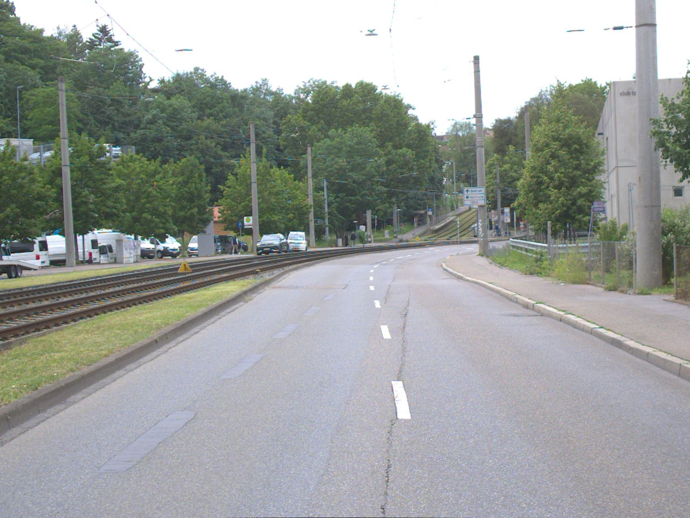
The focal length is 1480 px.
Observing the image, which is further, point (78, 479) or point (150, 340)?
point (150, 340)

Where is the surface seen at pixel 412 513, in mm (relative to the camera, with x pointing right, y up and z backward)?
(368, -1369, -8004)

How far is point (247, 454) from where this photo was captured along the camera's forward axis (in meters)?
10.2

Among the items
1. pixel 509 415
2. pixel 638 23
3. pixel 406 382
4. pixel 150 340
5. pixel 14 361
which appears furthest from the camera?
pixel 638 23

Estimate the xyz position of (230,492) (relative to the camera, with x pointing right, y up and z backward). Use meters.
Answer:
(-0.67, -1.37, -8.72)

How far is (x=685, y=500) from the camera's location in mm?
8547

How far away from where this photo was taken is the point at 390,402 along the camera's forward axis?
42.8 ft

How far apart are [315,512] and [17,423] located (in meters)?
3.88

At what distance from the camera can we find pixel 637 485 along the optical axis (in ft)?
29.5

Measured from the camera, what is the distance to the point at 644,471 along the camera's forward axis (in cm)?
953

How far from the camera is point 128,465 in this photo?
9.67 meters

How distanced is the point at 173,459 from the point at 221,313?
15997mm

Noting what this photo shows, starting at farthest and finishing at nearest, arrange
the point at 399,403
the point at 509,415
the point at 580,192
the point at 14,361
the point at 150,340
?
1. the point at 580,192
2. the point at 150,340
3. the point at 14,361
4. the point at 399,403
5. the point at 509,415

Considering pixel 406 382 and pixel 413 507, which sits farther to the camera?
pixel 406 382

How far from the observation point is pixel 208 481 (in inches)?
356

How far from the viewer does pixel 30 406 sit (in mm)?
11772

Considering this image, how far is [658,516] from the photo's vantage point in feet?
26.2

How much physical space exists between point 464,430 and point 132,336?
9366 millimetres

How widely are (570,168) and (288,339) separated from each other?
38.5m

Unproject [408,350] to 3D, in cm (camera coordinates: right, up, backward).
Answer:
(81, -115, -1878)

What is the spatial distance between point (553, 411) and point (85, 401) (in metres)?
4.18

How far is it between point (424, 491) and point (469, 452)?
1649mm
